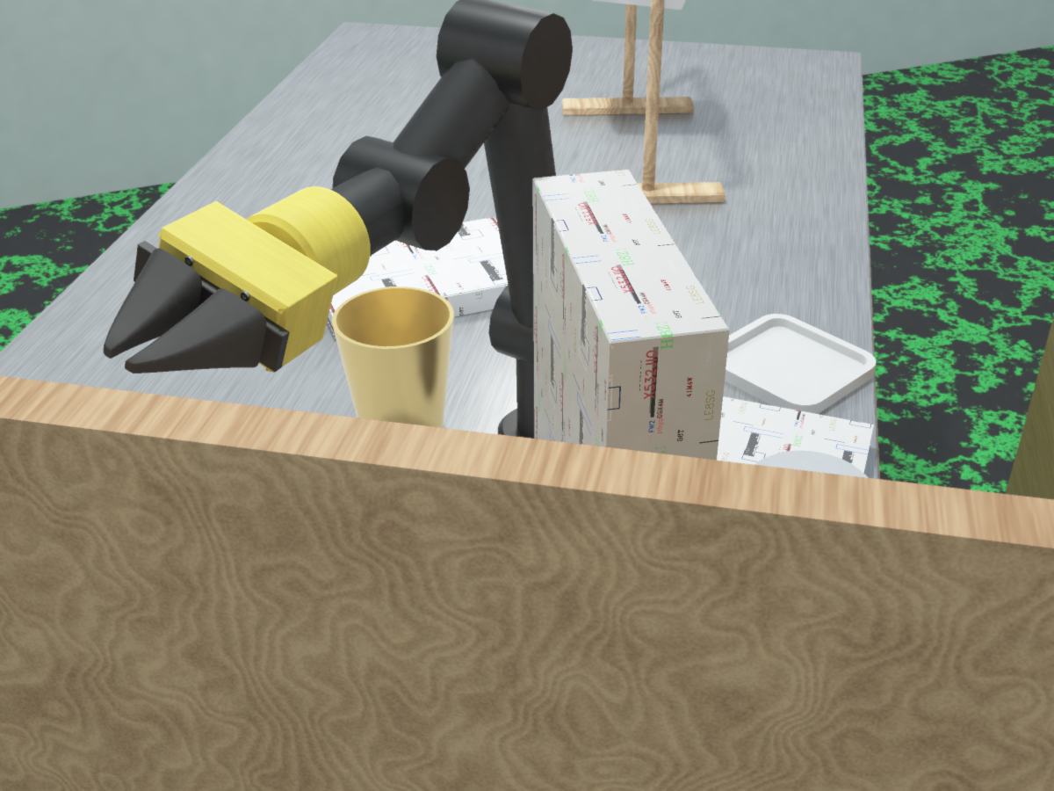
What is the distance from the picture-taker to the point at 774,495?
32.5 cm

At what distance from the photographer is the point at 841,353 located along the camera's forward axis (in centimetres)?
105.0

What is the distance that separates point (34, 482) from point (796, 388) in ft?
2.417

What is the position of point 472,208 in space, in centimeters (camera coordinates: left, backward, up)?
(5.8, -129.5, 19.7)

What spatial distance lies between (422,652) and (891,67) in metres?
3.976

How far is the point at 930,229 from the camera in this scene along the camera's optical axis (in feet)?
10.045

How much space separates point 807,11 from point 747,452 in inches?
125.15

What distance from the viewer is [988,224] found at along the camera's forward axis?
3.083 m

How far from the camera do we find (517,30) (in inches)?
26.92

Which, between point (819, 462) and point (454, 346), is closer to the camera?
point (819, 462)

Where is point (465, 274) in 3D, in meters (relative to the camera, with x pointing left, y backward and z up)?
(0.056, -1.129, 0.111)

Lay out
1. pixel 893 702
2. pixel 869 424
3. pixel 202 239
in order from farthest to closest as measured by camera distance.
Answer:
pixel 869 424, pixel 202 239, pixel 893 702

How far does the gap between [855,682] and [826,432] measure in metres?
0.600

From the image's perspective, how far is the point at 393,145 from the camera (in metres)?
0.708

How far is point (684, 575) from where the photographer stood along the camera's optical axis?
337 mm

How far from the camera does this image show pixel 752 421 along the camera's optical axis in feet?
3.091

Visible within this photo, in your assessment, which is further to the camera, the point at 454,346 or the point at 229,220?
the point at 454,346
